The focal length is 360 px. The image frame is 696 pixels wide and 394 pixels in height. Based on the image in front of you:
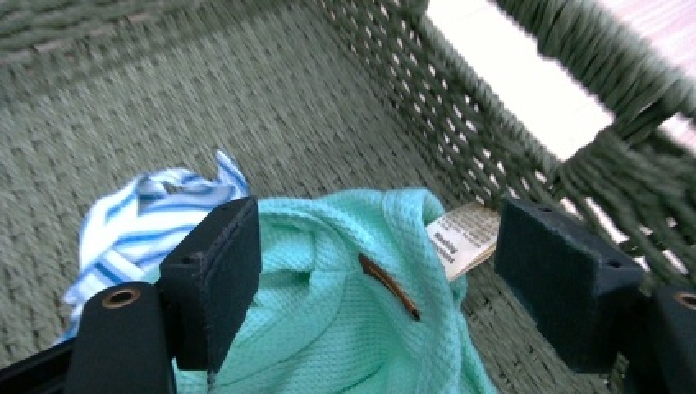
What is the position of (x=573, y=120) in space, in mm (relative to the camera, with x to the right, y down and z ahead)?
(140, -47, 219)

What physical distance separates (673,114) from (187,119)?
212 mm

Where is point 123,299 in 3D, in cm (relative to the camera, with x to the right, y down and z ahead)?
(-4.1, 1.9, 6.5)

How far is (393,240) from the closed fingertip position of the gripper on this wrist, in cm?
2.1

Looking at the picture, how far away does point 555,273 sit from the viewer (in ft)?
0.255

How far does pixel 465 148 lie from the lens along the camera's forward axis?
164 millimetres

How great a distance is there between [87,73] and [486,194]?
0.244m

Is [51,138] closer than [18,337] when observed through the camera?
No

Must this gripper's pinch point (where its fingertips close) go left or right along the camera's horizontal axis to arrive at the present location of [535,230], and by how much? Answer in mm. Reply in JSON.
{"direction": "right", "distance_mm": 35}

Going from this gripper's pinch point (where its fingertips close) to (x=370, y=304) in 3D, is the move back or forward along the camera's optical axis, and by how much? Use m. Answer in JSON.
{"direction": "forward", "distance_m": 0.033}

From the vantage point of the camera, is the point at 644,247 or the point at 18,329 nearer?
the point at 644,247

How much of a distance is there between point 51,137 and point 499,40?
0.937ft

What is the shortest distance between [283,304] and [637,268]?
12.8 centimetres

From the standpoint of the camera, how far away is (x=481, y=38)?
244 millimetres

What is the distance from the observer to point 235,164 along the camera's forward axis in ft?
0.642

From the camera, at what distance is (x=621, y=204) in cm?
10.5

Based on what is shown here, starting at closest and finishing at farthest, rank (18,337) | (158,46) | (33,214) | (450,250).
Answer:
(450,250) → (18,337) → (33,214) → (158,46)

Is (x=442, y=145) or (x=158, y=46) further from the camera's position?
(x=158, y=46)

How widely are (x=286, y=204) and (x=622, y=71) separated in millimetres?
115

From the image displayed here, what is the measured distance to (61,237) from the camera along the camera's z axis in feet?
0.581

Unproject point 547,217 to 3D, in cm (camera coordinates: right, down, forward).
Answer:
(4.7, 0.5, 8.3)

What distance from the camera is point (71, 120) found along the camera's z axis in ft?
0.671

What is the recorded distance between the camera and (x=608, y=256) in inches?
2.65

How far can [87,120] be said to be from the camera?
0.205 metres

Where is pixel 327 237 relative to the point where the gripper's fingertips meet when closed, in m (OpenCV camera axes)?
(-0.018, 0.009, 0.036)

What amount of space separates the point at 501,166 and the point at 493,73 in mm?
112

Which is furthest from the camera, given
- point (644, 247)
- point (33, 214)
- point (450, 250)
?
point (33, 214)
